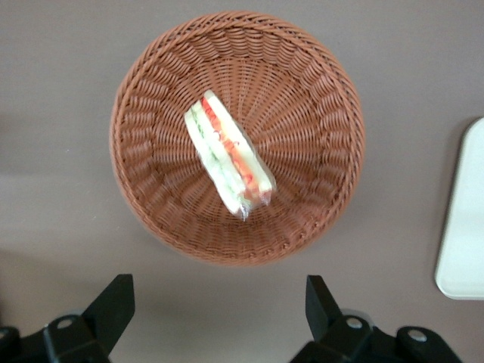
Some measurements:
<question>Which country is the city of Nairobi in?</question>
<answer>Kenya</answer>
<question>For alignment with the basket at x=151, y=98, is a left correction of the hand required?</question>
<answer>Yes.</answer>
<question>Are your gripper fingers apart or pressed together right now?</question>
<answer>The gripper fingers are apart.</answer>
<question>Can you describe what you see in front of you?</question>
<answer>A wrapped sandwich lies in a round reddish-brown woven basket on a grey surface, with part of a white object at the right edge and black gripper fingers at the bottom.</answer>
